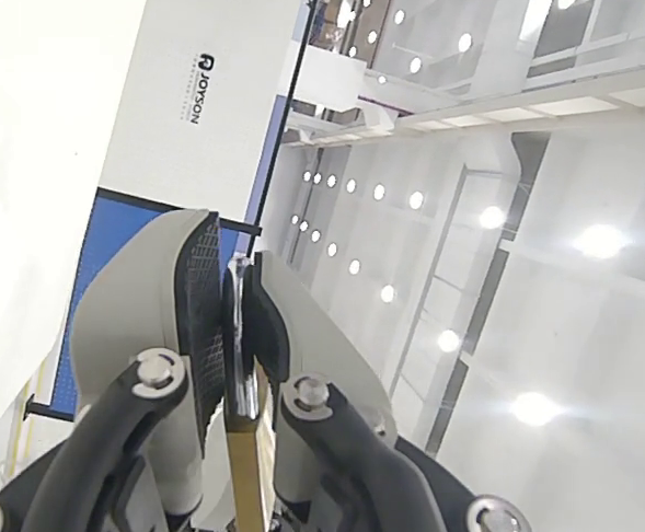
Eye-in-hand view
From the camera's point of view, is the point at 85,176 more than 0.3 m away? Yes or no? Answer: Yes
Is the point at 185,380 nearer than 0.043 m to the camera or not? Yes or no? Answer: No
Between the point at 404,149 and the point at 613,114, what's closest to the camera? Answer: The point at 613,114
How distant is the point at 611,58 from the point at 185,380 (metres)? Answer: 5.29 m
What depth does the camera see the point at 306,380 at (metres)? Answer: 0.10 m
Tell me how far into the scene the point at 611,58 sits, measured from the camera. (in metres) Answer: 4.50 m
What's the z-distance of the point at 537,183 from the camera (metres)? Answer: 5.26 m
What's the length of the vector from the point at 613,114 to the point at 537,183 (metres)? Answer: 0.86 m
